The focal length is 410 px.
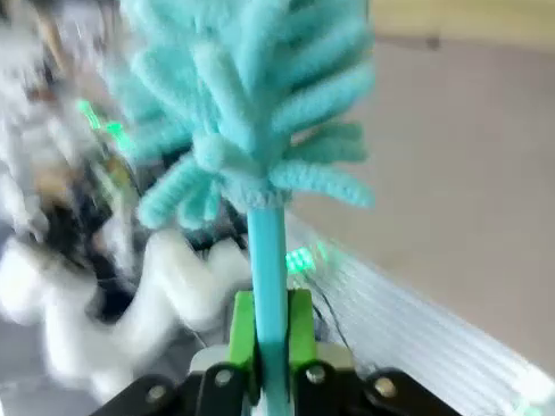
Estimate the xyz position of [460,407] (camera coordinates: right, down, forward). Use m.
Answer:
(0.407, 0.442, 0.777)

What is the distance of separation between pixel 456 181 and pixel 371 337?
54.0 cm

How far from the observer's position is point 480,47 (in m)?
0.497

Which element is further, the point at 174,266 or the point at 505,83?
the point at 174,266

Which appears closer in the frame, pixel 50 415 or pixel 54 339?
pixel 54 339

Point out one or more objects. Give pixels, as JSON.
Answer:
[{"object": "fluffy turquoise microfibre duster", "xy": [245, 73]}]

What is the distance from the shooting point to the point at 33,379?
3.545m

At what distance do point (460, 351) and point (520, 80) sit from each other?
0.564 meters

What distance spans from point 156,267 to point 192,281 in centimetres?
11.5

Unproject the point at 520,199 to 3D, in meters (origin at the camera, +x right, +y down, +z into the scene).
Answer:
(0.334, -0.011, 0.499)

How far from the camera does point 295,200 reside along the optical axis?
2.946 ft

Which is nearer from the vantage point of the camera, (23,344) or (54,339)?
(54,339)

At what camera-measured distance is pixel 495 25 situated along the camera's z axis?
333 mm

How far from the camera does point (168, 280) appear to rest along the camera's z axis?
0.923 m

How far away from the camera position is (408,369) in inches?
34.96

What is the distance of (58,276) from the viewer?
1.938 feet

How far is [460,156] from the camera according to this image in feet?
1.851

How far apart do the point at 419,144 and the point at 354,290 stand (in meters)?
0.488
